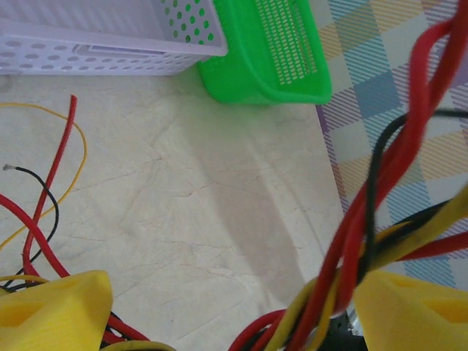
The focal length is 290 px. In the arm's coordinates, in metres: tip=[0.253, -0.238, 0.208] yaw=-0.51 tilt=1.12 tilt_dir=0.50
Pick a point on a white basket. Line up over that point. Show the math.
White basket: pixel (51, 36)
Going straight down, the gripper lands at: (40, 294)
Offset right in the picture ≈ -0.053 m (as if seen from straight overhead; perspective puts the point's pixel right of the landing spot)
Offset up in the picture ≈ 0.147 m
Picture right, in the arm's axes = (cos(yaw), sin(yaw)) = (cos(-0.51), sin(-0.51)) = (0.873, -0.488)
Picture up, in the arm's axes = (-sin(yaw), cos(yaw)) = (0.488, 0.873)
Move = offset right × picture right + offset up × picture up = -0.053 × (0.873, -0.488) + 0.147 × (0.488, 0.873) = (0.025, 0.154) m
New position = tip + move = (0.253, -0.238) + (0.025, 0.154) = (0.278, -0.084) m
Length of the move = √(0.025² + 0.154²) = 0.156 m
Lined up before the move (within 0.02 m)? 0.156 ≥ 0.02, so no
